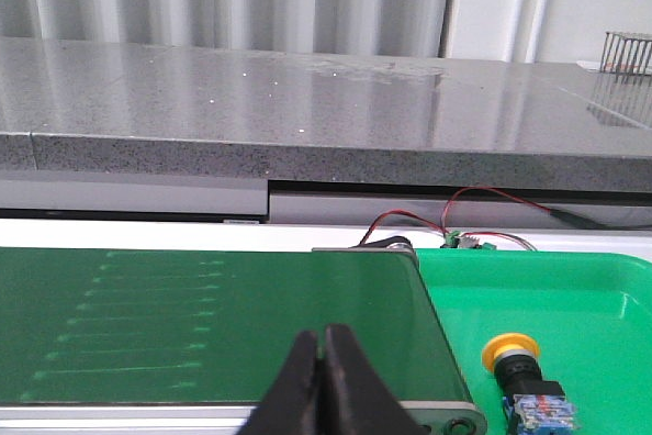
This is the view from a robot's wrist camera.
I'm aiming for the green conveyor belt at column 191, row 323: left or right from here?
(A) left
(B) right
(A) left

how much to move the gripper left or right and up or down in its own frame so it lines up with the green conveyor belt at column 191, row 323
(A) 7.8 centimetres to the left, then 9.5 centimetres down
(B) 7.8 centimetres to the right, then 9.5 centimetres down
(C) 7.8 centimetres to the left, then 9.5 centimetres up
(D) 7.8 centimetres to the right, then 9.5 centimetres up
(A) 7.8 centimetres to the left, then 9.5 centimetres down

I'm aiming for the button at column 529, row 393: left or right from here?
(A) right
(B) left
(A) right

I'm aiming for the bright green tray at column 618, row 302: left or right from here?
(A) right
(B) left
(A) right

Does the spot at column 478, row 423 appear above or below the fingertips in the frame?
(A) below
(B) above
(A) below

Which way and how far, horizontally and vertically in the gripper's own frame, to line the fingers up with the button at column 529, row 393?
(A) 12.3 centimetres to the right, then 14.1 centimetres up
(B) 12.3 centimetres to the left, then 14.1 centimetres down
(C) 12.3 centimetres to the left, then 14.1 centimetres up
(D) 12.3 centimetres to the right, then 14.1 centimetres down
(D) 12.3 centimetres to the right, then 14.1 centimetres down

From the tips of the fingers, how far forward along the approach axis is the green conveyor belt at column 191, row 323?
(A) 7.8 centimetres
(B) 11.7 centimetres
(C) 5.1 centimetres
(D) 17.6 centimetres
(D) 17.6 centimetres

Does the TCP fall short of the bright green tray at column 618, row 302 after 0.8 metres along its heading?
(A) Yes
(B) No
(B) No

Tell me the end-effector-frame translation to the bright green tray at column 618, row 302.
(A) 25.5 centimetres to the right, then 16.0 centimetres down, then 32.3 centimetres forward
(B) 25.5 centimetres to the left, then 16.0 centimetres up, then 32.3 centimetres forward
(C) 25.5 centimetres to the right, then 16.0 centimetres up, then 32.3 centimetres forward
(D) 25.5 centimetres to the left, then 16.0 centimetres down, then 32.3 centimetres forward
(A) 25.5 centimetres to the right, then 16.0 centimetres down, then 32.3 centimetres forward

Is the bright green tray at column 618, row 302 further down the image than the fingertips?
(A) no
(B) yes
(A) no

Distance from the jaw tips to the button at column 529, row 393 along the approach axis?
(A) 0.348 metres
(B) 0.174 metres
(B) 0.174 metres

